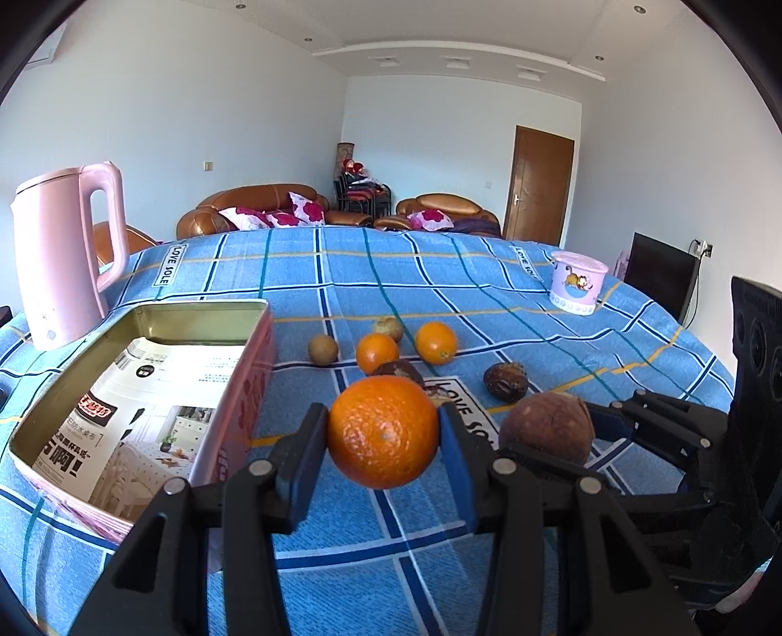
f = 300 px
Would you need to add to the pink cartoon cup's x-coordinate to reach the centre's x? Answer in JSON. -> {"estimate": "no"}
First claim: the orange @ 384,427 is closer to the camera than the pink cartoon cup. Second claim: the pink cartoon cup is closer to the camera than the orange @ 384,427. Which should be accepted, the second claim or the first claim? Answer in JSON. -> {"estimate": "the first claim"}
Sweeping a sheet leftward across the whole view, which ends up covered last: the orange @ 384,427 or the pink cartoon cup? Answer in JSON. -> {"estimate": "the orange"}
If paint floods the photo upward from the bottom, does the pink cartoon cup stay clear of it longer than the orange @ 384,427? Answer in JSON. -> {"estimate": "yes"}
Scanning the photo from top to bottom, which of the orange @ 384,427 or the pink cartoon cup would you reach first? Answer in JSON. -> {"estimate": "the pink cartoon cup"}
